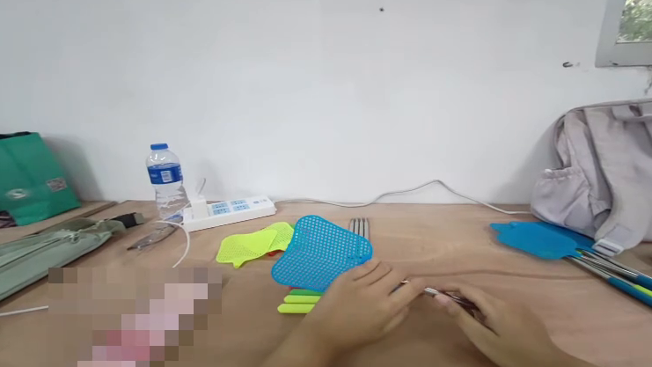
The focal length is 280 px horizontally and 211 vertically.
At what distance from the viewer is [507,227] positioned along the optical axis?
1.891ft

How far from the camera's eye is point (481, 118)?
24.73 inches

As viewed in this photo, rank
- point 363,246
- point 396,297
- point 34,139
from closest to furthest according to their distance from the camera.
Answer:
1. point 396,297
2. point 363,246
3. point 34,139

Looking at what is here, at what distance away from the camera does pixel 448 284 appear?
1.089 feet

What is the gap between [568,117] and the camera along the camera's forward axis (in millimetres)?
583

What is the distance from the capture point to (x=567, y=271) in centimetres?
44.2

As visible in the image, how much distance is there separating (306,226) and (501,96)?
23.77 inches

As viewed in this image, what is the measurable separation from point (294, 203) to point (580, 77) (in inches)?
30.59

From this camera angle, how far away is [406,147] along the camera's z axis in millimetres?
672

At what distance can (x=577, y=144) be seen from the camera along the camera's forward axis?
55.4 cm

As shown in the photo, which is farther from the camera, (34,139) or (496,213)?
(34,139)

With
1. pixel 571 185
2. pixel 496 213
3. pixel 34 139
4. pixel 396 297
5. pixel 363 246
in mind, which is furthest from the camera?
pixel 34 139

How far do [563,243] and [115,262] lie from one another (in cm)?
79.5

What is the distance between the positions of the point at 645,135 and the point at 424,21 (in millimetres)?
562

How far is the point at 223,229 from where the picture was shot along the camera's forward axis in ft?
2.113

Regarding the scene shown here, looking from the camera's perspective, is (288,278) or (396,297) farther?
(288,278)

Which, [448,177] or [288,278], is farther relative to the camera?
[448,177]

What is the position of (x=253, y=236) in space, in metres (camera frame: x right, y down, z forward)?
(-0.140, 0.135, 0.585)

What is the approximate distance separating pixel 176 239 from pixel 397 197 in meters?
0.517

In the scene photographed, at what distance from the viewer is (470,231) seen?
1.897 feet

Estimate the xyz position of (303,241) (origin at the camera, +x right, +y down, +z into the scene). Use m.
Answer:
(-0.024, 0.085, 0.340)

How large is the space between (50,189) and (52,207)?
0.059 meters

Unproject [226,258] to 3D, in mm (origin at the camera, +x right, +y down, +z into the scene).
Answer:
(-169, 166, 522)
